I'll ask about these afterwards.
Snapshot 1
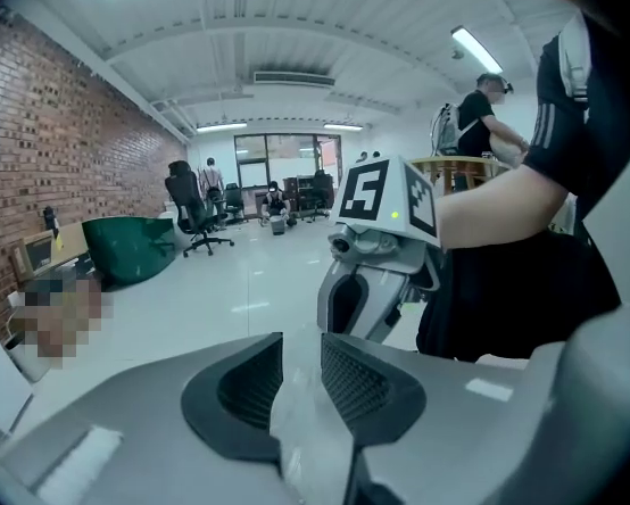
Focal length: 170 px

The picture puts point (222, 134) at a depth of 3.6 m.
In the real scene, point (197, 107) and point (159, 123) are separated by 0.8 m, point to point.
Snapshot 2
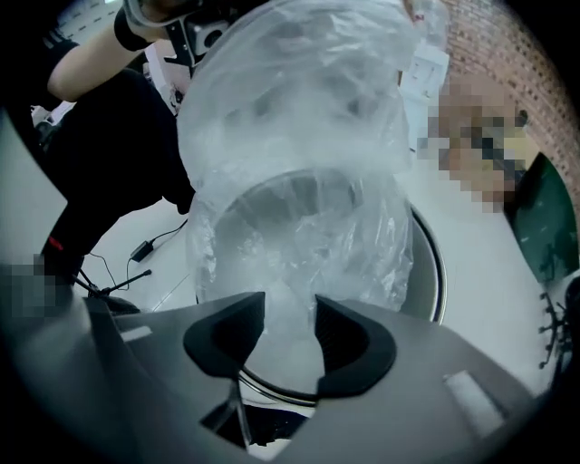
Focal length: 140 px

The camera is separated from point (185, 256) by 0.5 m.
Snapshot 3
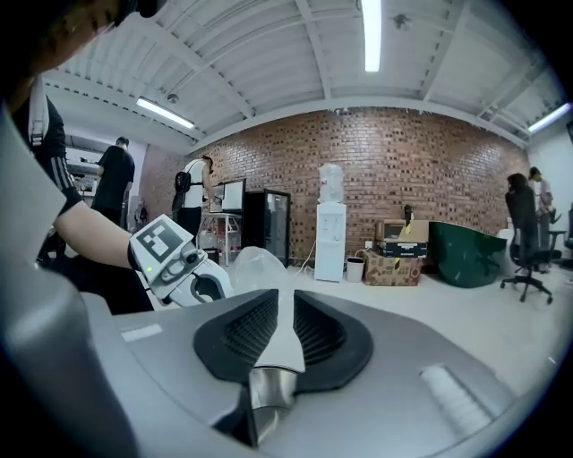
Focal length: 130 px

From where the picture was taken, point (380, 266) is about 1.2 m away.
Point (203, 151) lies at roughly 2.5 m from the camera.
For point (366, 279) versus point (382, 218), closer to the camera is point (366, 279).
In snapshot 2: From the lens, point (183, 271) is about 0.4 m away.
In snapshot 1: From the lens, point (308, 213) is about 4.1 m away.
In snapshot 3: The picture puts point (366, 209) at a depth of 1.6 m.
